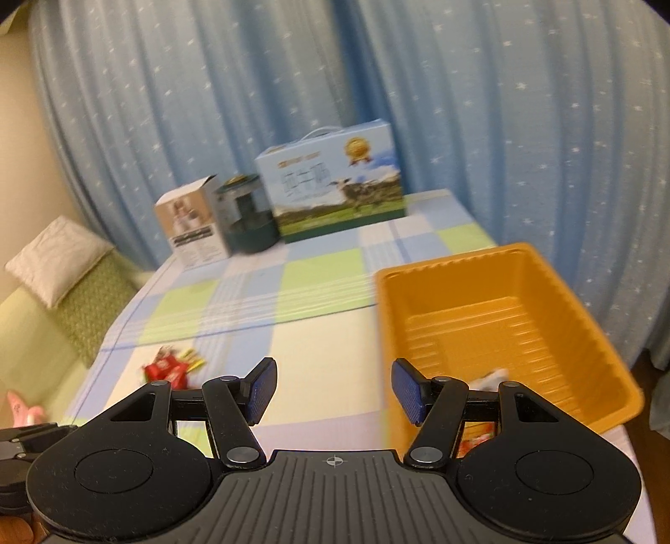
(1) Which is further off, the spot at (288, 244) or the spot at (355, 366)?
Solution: The spot at (288, 244) is further.
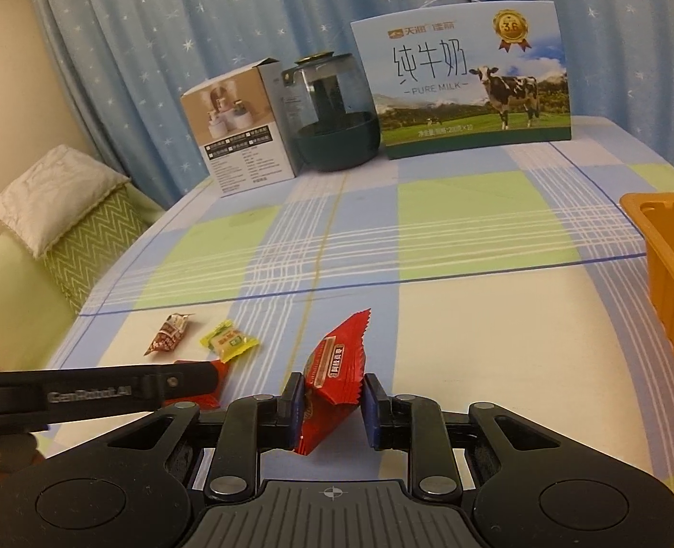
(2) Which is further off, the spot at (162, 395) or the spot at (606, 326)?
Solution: The spot at (606, 326) is further.
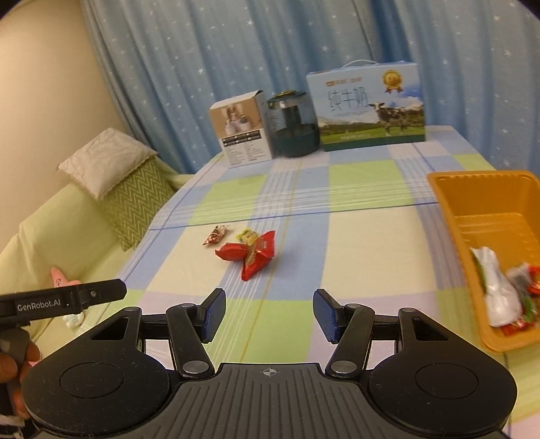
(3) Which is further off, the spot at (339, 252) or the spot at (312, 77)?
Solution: The spot at (312, 77) is further.
